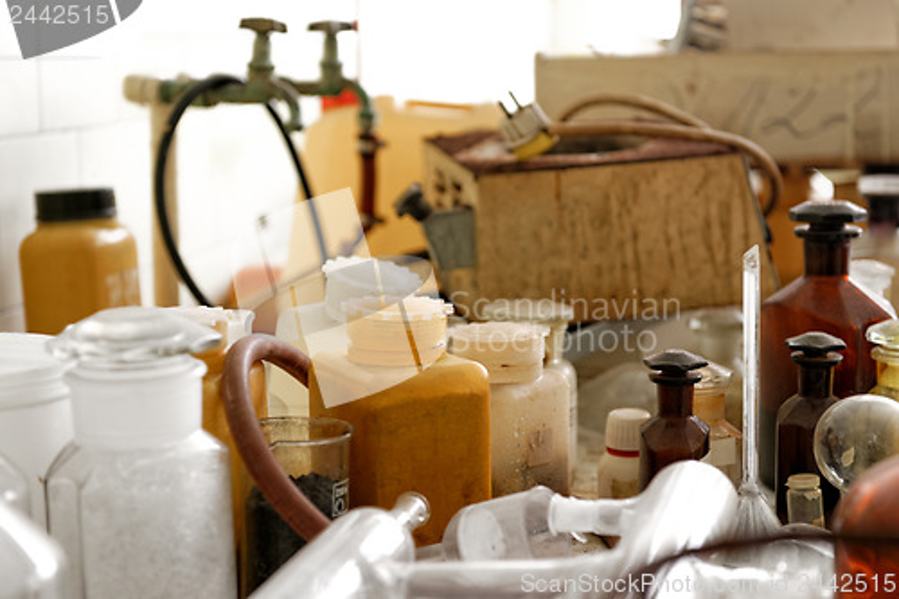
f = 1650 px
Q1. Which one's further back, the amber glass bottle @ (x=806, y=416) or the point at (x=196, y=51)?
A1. I think the point at (x=196, y=51).

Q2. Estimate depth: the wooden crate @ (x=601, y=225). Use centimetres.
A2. Its depth is about 150.3 cm.

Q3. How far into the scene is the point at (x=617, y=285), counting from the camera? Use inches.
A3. Its depth is about 59.3 in.

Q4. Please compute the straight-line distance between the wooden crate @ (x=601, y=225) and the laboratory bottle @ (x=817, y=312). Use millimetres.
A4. approx 300 mm

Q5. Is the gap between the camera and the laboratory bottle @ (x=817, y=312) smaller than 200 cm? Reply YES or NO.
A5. YES

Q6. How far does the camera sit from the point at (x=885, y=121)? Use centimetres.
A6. Roughly 185.8 cm from the viewpoint.

